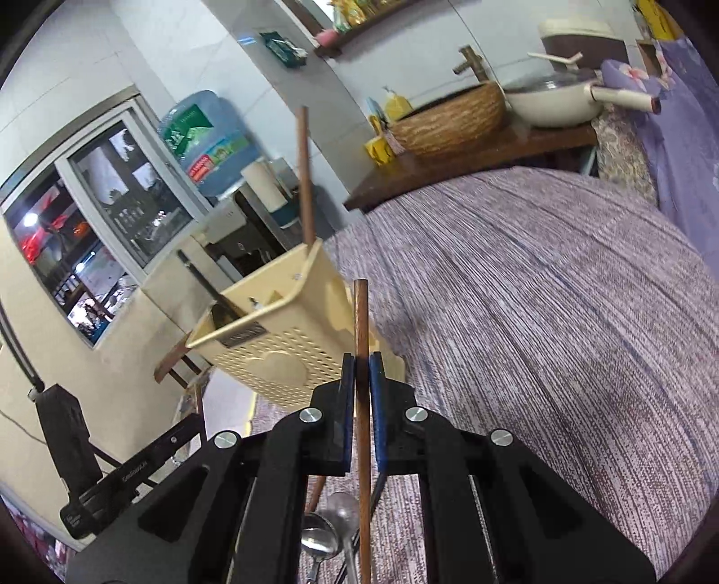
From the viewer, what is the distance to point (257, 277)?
23.6 centimetres

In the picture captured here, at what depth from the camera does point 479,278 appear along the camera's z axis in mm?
297

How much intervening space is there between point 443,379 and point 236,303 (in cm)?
21.1

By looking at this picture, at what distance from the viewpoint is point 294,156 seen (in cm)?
87.8

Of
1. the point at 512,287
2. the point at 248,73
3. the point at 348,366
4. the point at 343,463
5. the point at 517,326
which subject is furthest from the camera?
the point at 248,73

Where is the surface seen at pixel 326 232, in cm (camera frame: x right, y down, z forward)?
(-13.0, -22.0, 104.4)

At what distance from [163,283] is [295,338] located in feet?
3.117

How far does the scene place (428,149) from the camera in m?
0.683

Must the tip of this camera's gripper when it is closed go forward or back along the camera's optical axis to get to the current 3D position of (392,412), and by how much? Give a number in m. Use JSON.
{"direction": "back", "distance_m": 0.047}

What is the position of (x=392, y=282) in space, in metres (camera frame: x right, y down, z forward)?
(0.045, -0.011, 0.387)

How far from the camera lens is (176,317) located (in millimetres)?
861

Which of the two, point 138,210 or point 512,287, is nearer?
point 512,287

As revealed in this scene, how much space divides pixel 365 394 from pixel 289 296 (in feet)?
0.230

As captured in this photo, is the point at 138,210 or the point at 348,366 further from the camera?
the point at 138,210

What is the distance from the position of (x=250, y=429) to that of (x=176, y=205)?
103.2 centimetres

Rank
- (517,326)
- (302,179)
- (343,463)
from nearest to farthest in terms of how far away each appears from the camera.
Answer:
(343,463) → (302,179) → (517,326)

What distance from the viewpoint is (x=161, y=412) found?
2.401 ft

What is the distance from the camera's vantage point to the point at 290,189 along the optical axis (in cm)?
90.5

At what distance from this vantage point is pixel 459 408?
20.3 centimetres

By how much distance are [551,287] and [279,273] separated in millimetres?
259

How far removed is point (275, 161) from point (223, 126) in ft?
0.789

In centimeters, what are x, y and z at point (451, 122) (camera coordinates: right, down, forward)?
(23.0, -42.0, 57.6)

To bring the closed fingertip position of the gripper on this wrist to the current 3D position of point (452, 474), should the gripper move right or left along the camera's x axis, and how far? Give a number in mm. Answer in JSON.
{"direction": "right", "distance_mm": 21}

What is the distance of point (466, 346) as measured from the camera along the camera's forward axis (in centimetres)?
24.5

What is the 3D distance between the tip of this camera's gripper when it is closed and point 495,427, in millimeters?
129

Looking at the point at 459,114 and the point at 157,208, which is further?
the point at 157,208

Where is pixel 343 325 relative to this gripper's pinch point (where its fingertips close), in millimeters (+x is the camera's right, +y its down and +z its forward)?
(-13, -11, 63)
